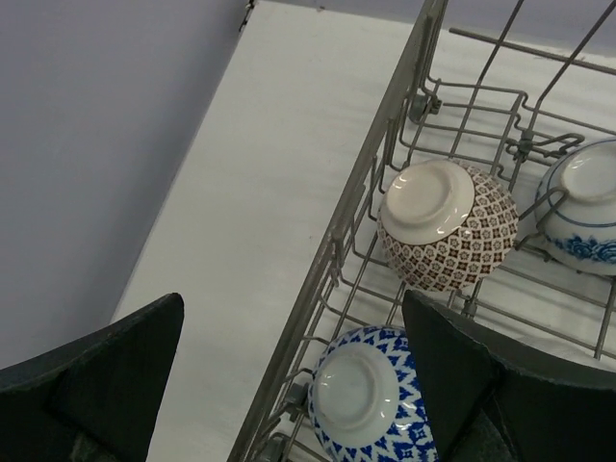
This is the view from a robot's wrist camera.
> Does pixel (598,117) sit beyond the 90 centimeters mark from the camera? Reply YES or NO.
NO.
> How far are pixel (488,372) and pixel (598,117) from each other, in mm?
Somewhere around 448 millimeters.
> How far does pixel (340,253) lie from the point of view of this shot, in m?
Close to 0.186 meters.
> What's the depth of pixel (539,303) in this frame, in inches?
Estimated at 13.7 inches.
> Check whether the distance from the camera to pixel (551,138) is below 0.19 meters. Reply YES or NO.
NO.
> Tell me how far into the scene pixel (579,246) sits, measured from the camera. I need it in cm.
Close to 29.0 centimeters.
